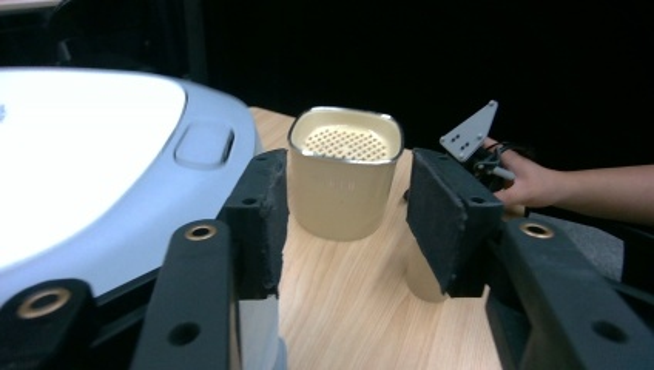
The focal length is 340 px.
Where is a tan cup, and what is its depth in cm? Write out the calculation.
Pixel: (346, 142)
Edges: (346, 108), (346, 239)
Size in the image = 239 − 108 = 131 px
Physical size ≈ 18.8 cm
Distance from the camera = focal length × physical size ÷ size in the image = 340 × 18.8 ÷ 131 = 48.8 cm
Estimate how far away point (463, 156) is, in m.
0.416
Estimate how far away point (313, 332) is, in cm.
34.4
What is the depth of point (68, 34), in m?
1.450
